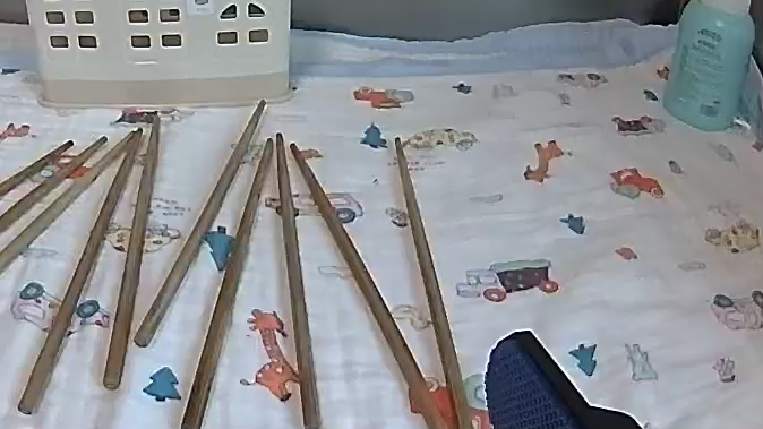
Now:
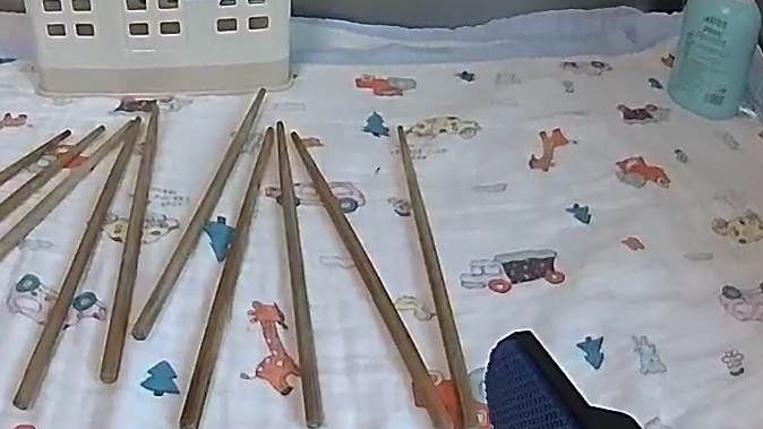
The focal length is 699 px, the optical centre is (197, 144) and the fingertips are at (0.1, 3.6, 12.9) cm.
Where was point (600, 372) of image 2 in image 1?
[594, 379]
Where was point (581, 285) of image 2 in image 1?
[575, 294]
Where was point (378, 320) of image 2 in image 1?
[376, 329]
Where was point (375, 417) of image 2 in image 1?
[373, 422]
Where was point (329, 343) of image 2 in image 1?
[328, 351]
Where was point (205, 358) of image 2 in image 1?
[206, 365]
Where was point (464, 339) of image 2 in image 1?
[460, 347]
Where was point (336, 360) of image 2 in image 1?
[335, 367]
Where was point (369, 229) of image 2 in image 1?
[367, 239]
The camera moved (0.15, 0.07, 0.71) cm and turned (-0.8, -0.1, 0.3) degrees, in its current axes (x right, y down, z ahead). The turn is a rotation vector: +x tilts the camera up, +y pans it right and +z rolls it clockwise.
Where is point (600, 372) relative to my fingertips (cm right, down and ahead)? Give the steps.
In image 1: (594, 379)
Lens distortion: too large to triangulate
Depth ≈ 26.4 cm
Right of the camera ≈ 18.1 cm
Down from the camera ≈ 10.3 cm
From the fingertips = (right, down, depth) − fingertips = (18.1, 10.3, 26.4) − (0.1, 3.6, 12.9) = (18.0, 6.7, 13.5) cm
Between the fingers? no
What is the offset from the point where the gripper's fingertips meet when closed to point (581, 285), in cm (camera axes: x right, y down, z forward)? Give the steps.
In image 1: (575, 294)
Lens distortion: too large to triangulate
Depth ≈ 31.1 cm
Right of the camera ≈ 19.5 cm
Down from the camera ≈ 7.2 cm
From the fingertips = (right, down, depth) − fingertips = (19.5, 7.2, 31.1) − (0.1, 3.6, 12.9) = (19.4, 3.6, 18.2) cm
Between the fingers? no
